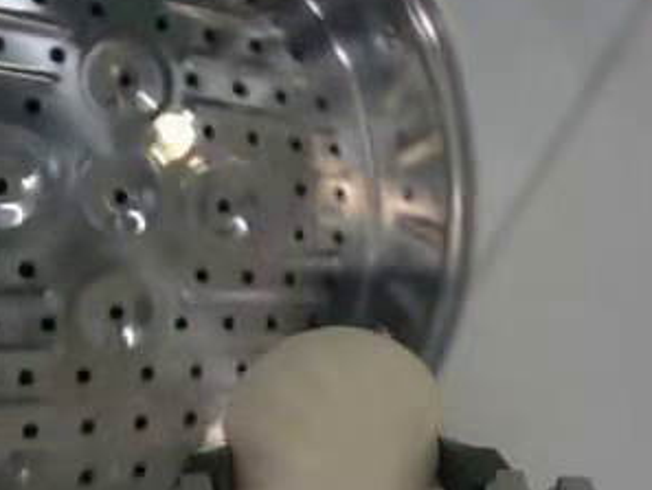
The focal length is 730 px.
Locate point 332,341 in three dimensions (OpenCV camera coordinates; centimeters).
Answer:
(0.2, 3.2, 23.8)

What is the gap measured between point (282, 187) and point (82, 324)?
0.375 ft

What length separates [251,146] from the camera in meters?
0.35

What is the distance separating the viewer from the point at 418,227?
1.154 ft

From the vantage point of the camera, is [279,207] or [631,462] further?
[631,462]

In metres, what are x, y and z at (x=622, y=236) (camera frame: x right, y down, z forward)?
(0.230, -0.006, 0.568)

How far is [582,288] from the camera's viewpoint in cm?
56.2

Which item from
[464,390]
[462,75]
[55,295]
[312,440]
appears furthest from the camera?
[464,390]

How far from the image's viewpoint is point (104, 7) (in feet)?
1.04

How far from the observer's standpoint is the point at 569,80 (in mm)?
710

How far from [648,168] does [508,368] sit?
0.21 metres

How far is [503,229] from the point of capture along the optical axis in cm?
66.1

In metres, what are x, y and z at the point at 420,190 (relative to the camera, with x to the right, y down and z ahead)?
(0.045, -0.026, 0.351)

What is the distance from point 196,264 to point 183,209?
2.6cm

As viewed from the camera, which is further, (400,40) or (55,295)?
(400,40)

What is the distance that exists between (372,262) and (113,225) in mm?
131

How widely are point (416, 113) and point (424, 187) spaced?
3.5 cm

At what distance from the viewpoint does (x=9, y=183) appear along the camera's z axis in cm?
29.7

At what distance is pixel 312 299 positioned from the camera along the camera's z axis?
0.37 metres

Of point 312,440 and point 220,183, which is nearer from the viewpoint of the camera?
point 312,440

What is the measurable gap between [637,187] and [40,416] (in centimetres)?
49.2

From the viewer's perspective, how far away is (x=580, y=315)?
561mm

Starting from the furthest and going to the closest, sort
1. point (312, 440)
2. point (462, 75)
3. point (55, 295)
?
point (462, 75)
point (55, 295)
point (312, 440)
